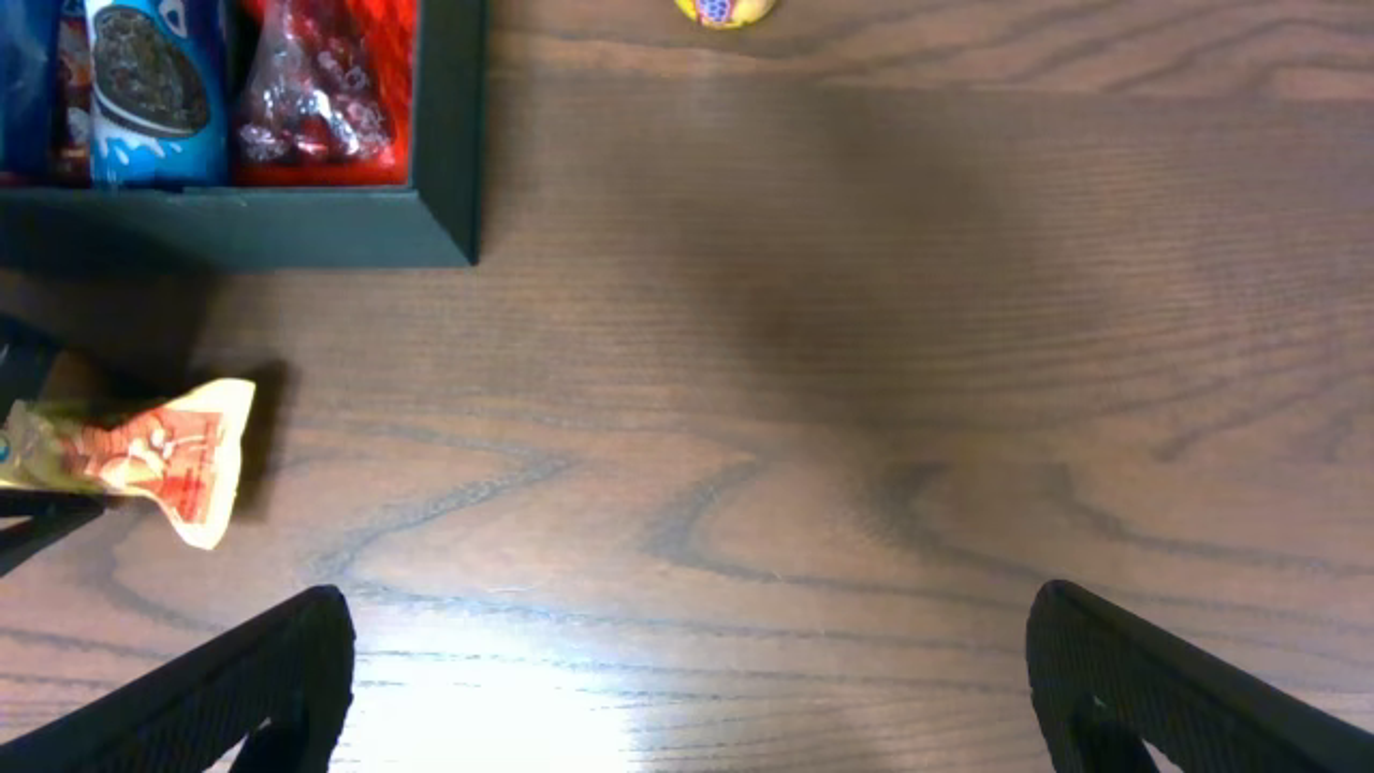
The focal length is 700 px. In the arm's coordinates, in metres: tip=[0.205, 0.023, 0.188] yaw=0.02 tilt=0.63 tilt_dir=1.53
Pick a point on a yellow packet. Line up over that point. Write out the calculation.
Yellow packet: pixel (164, 458)
Spot straight below the gripper: (662, 564)
Error right in the picture ≈ -0.190 m
Error up in the picture ≈ 0.039 m
Picture right, in the arm's axes = (cos(yaw), sin(yaw)) = (cos(0.02), sin(0.02)) = (1.000, 0.020)
Picture up, in the arm's axes = (-sin(yaw), cos(yaw)) = (-0.020, 1.000)
Move = error right × picture right + error up × picture up = -0.190 × (1.000, 0.020) + 0.039 × (-0.020, 1.000) = (-0.191, 0.035) m
Goal = tip + move = (0.205, 0.023) + (-0.191, 0.035) = (0.014, 0.058) m
Length of the move = √((-0.191)² + 0.035²) = 0.194 m
Lined up already (within 0.02 m)? 0.194 ≥ 0.02, so no
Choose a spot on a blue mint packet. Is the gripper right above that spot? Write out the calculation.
Blue mint packet: pixel (159, 106)
Spot straight below the gripper: (662, 564)
Error right in the picture ≈ -0.180 m
Error up in the picture ≈ 0.159 m
Picture right, in the arm's axes = (cos(yaw), sin(yaw)) = (cos(0.02), sin(0.02)) = (1.000, 0.020)
Picture up, in the arm's axes = (-sin(yaw), cos(yaw)) = (-0.020, 1.000)
Move = error right × picture right + error up × picture up = -0.180 × (1.000, 0.020) + 0.159 × (-0.020, 1.000) = (-0.183, 0.155) m
Goal = tip + move = (0.205, 0.023) + (-0.183, 0.155) = (0.022, 0.178) m
Length of the move = √((-0.183)² + 0.155²) = 0.240 m
Lined up (within 0.02 m)? 0.240 ≥ 0.02, so no
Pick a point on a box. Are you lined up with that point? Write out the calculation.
Box: pixel (222, 228)
Spot straight below the gripper: (662, 564)
Error right in the picture ≈ -0.166 m
Error up in the picture ≈ 0.122 m
Picture right, in the arm's axes = (cos(yaw), sin(yaw)) = (cos(0.02), sin(0.02)) = (1.000, 0.020)
Picture up, in the arm's axes = (-sin(yaw), cos(yaw)) = (-0.020, 1.000)
Move = error right × picture right + error up × picture up = -0.166 × (1.000, 0.020) + 0.122 × (-0.020, 1.000) = (-0.168, 0.119) m
Goal = tip + move = (0.205, 0.023) + (-0.168, 0.119) = (0.037, 0.142) m
Length of the move = √((-0.168)² + 0.119²) = 0.206 m
Lined up (within 0.02 m)? 0.206 ≥ 0.02, so no
